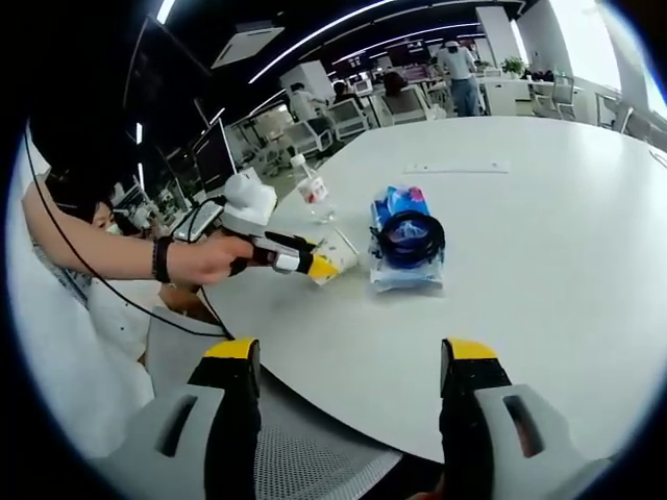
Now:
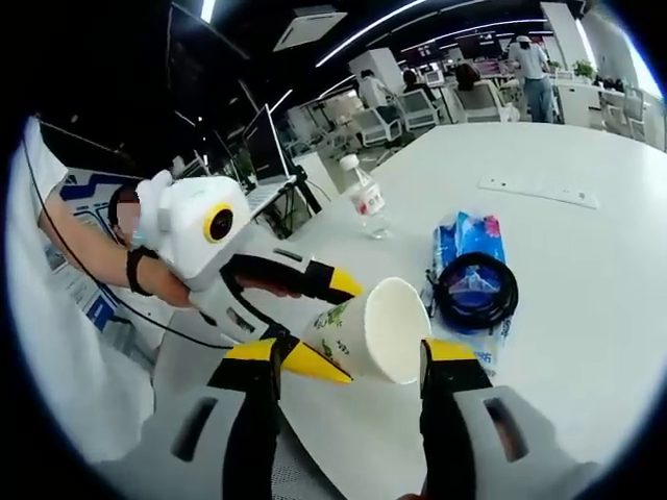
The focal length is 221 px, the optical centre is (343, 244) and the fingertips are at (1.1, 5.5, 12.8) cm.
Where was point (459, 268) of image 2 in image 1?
[394, 224]
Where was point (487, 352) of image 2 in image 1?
[431, 274]
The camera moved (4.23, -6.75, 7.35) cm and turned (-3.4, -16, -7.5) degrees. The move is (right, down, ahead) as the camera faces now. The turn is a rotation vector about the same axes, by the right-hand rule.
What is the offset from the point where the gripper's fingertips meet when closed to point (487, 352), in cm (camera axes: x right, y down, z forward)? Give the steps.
In image 1: (431, 274)
Lens distortion: too large to triangulate
Depth: about 17.5 cm
Right of the camera: about 15.0 cm
Down from the camera: about 11.4 cm
From the fingertips = (right, down, depth) - fingertips = (15.0, 11.4, 17.5) - (1.1, 5.5, 12.8) = (13.9, 5.9, 4.7) cm
Between the fingers? no
